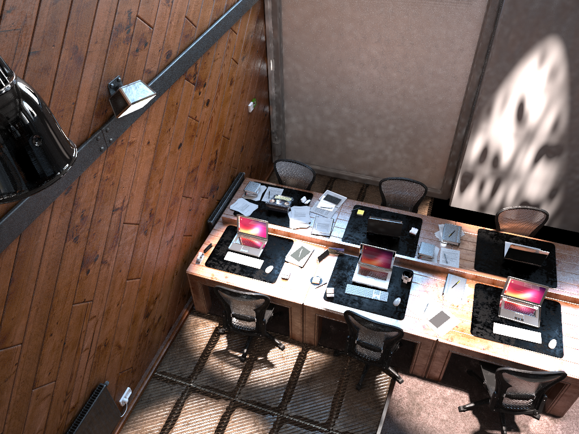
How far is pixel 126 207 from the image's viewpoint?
437 cm

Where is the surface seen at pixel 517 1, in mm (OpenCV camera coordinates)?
(2329, -2202, 5132)

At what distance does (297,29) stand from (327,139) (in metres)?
1.68

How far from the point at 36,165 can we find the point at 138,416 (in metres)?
4.10

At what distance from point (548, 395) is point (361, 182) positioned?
3.85 m

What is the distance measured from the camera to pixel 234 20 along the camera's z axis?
5.50m

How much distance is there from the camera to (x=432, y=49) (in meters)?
6.07

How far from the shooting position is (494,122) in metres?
6.08

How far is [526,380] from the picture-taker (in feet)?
14.0

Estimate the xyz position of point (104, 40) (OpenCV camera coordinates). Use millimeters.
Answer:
(-1343, -1281, 3636)

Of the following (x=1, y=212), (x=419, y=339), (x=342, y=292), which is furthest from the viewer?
(x=342, y=292)

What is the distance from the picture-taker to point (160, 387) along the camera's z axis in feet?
17.6

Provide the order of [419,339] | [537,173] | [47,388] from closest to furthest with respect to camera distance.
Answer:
[47,388] < [419,339] < [537,173]

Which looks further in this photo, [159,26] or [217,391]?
[217,391]

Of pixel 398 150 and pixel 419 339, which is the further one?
pixel 398 150

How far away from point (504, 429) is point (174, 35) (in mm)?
4857

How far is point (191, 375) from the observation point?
5452 mm

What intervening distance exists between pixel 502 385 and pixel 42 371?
3.87 meters

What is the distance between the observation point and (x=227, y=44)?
5569 millimetres

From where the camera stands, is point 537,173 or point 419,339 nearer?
point 419,339

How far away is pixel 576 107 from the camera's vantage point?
5.63 m

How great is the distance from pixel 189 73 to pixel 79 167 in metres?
1.76

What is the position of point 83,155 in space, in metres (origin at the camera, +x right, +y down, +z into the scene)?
(-1.49, -0.45, 3.62)
